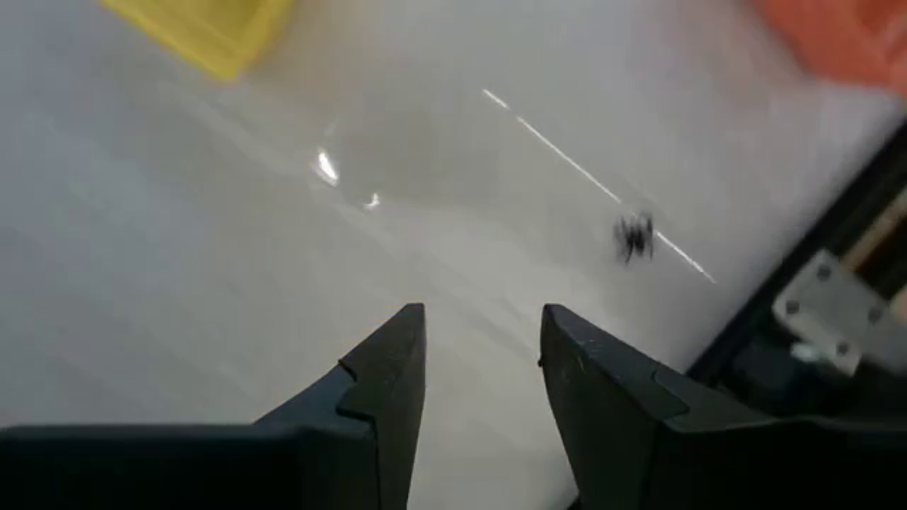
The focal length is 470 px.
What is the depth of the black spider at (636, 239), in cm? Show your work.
Actual size ≈ 2.6 cm
Edges: (631, 219), (640, 256)
Apparent size = √((640 − 631)² + (256 − 219)²) = 38 px
Distance = focal length × actual size / apparent size = 470 × 2.6 / 38 = 32.2 cm
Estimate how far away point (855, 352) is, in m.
0.261
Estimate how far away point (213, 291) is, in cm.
29.0
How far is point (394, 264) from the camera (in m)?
0.295
